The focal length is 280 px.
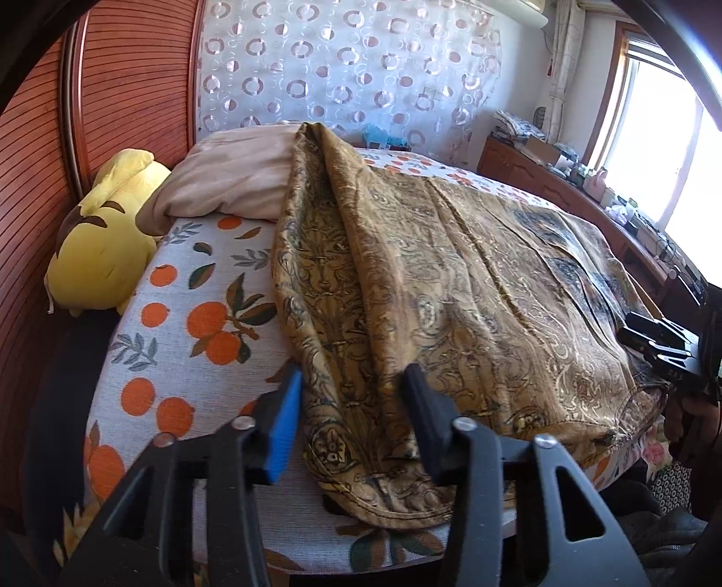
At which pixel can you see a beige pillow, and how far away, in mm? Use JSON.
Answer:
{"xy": [230, 181], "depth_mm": 185}

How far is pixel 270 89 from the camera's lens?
4.488 ft

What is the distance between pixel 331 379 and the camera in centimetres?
11.0

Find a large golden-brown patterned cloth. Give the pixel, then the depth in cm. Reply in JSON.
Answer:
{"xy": [442, 289], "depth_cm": 15.1}

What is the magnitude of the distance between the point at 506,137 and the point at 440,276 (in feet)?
6.920

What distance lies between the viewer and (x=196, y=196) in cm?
17.6

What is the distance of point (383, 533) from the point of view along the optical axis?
77 millimetres

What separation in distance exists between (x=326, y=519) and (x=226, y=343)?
8.6 cm

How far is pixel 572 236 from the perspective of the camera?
296 mm

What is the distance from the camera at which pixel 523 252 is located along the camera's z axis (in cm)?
22.3

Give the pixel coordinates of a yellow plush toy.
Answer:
(99,253)

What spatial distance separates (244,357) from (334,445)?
55mm

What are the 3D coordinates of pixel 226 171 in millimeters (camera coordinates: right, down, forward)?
(-103, -106, 192)

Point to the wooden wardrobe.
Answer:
[41,149]

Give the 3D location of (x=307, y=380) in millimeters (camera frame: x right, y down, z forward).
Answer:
(-18, 30, 105)

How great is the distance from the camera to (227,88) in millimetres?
1292

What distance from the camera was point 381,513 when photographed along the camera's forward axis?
79 millimetres

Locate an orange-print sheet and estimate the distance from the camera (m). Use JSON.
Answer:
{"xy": [181, 343], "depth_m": 0.111}

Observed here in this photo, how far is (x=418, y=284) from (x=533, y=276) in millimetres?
124

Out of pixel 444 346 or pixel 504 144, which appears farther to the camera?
pixel 504 144

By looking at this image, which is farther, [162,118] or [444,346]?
[162,118]
